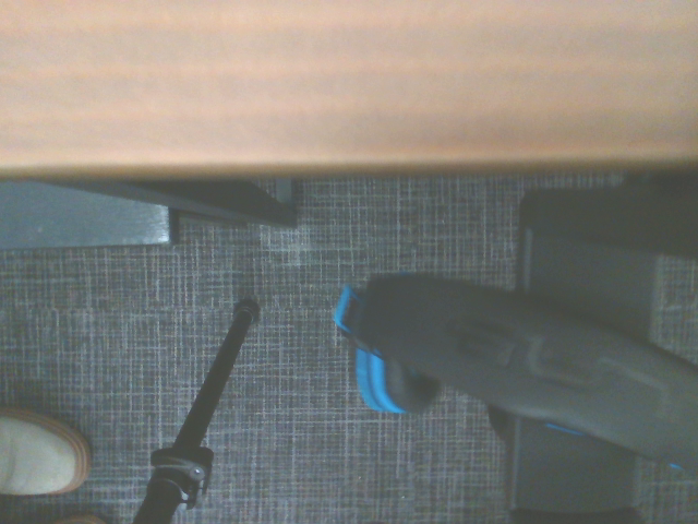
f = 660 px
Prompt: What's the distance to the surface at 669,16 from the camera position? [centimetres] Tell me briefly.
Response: The camera is separated from the surface at 669,16 by 8.5 cm.

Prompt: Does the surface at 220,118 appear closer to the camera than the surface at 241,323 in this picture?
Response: Yes.

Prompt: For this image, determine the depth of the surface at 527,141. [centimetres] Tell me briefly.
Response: The depth of the surface at 527,141 is 9.0 cm.

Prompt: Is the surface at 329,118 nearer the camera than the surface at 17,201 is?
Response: Yes.

